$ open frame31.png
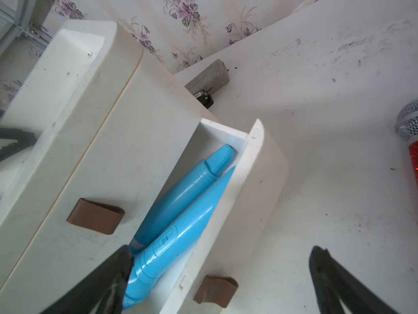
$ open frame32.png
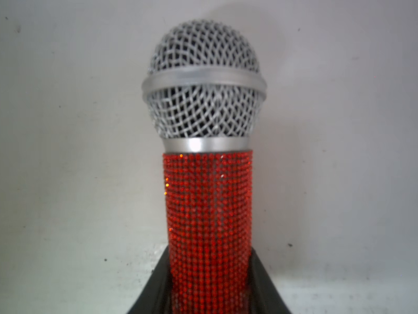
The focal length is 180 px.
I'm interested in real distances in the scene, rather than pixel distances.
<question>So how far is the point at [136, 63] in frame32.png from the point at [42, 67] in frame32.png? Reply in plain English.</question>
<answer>About 0.069 m, straight-line.</answer>
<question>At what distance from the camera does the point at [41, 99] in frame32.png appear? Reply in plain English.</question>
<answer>That's 0.121 m.</answer>
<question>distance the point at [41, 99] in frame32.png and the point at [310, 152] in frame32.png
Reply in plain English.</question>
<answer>~0.174 m</answer>
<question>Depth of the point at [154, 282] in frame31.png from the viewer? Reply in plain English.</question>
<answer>Maybe 0.216 m.</answer>
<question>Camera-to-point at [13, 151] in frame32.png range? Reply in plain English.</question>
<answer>About 0.127 m from the camera.</answer>
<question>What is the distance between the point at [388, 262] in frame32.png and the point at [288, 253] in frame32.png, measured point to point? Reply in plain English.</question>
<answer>It's about 0.051 m.</answer>
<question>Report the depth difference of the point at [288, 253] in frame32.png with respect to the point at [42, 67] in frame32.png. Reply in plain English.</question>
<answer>That's about -0.023 m.</answer>
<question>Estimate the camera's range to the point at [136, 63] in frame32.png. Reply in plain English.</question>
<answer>0.108 m from the camera.</answer>
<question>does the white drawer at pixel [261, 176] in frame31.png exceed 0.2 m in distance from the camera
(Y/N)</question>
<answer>N.</answer>
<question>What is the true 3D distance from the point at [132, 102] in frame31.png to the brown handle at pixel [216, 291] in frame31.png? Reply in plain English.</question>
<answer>Roughly 0.159 m.</answer>
